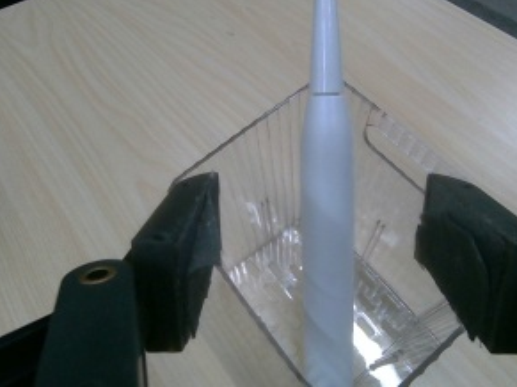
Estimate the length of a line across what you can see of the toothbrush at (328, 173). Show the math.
Physical span: about 2.2 cm
Edge pixels: (301, 174), (353, 173)
Span in the image = sqrt((353 - 301)^2 + (174 - 173)^2) = 52 px
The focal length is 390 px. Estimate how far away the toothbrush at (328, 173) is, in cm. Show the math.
Depth = focal length * physical span / span in the image = 390 * 2.2 / 52 = 16.5 cm
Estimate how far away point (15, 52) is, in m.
0.361
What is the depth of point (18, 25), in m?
0.384
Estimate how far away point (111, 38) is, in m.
0.370
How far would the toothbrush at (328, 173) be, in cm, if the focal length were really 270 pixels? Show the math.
Depth = focal length * physical span / span in the image = 270 * 2.2 / 52 = 11.4 cm
